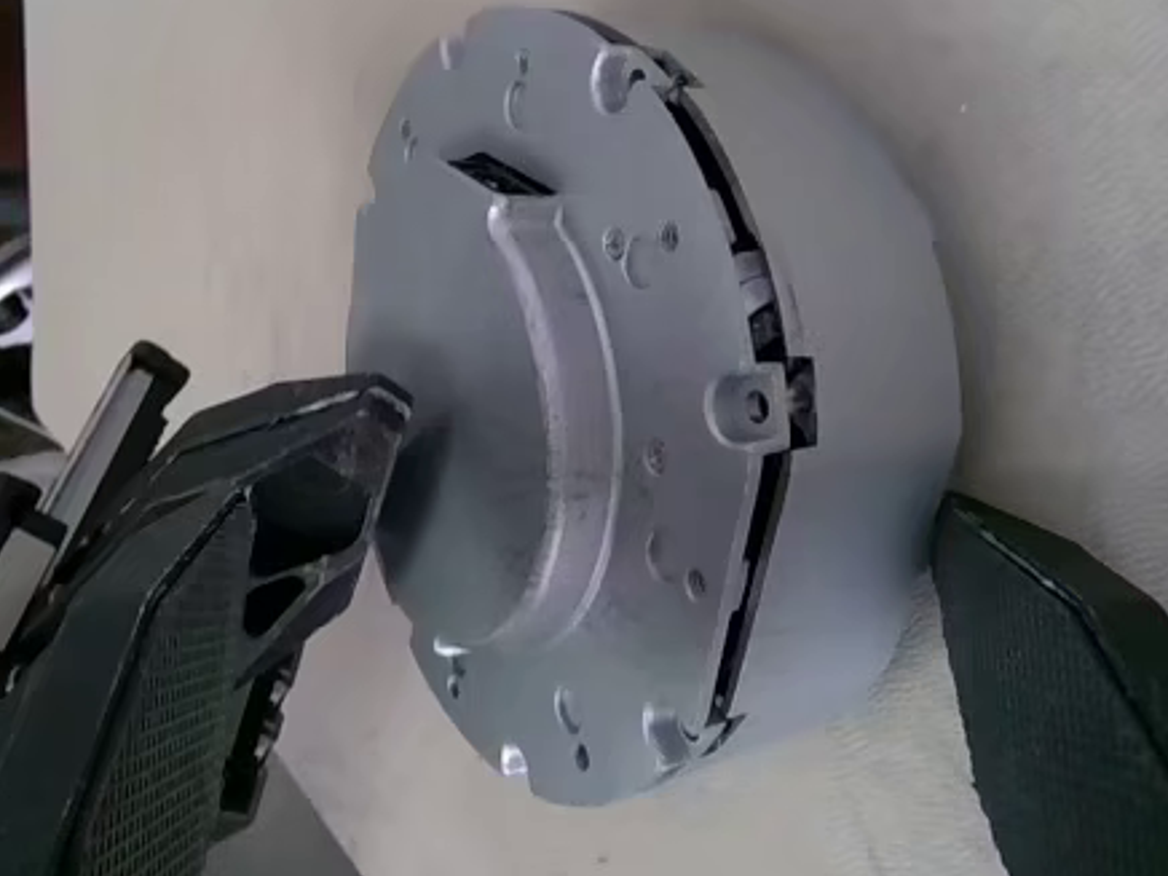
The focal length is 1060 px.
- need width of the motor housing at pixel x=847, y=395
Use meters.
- Approximately 0.061 meters
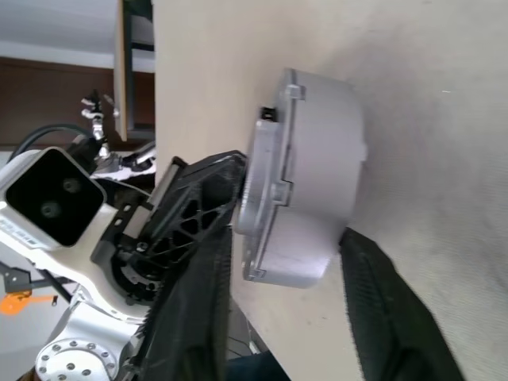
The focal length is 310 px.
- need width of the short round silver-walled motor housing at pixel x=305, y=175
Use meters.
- Approximately 0.030 meters
